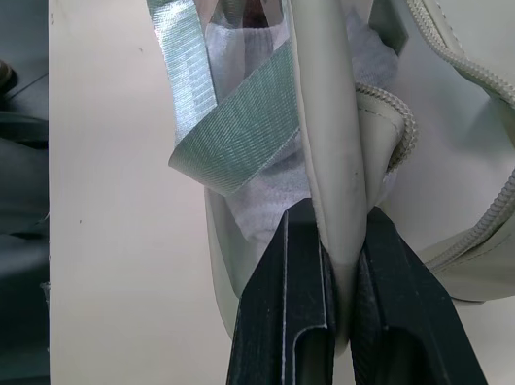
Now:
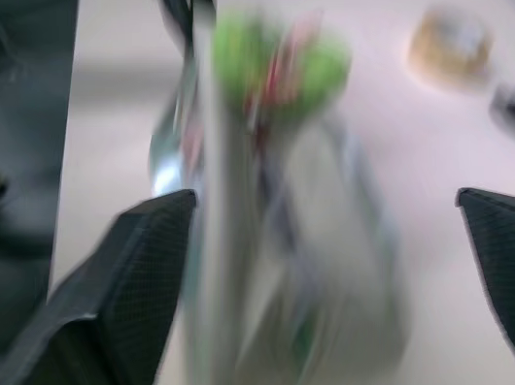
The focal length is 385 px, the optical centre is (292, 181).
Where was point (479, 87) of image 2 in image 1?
out of view
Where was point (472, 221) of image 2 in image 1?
on the gripper
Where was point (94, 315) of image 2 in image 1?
on the gripper
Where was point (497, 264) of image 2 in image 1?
on the gripper
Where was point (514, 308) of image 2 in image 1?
on the gripper
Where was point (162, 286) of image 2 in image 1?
on the gripper
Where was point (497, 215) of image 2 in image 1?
on the gripper
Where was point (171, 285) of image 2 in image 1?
on the gripper
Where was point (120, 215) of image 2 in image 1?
on the gripper
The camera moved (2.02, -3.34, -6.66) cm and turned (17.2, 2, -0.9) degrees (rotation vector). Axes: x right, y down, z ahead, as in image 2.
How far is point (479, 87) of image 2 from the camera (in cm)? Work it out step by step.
In image 1: out of view, so can't triangulate
Estimated depth ≈ 55.2 cm
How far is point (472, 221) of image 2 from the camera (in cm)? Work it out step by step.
In image 1: it moves with the camera, so can't triangulate
Estimated depth ≈ 9.6 cm
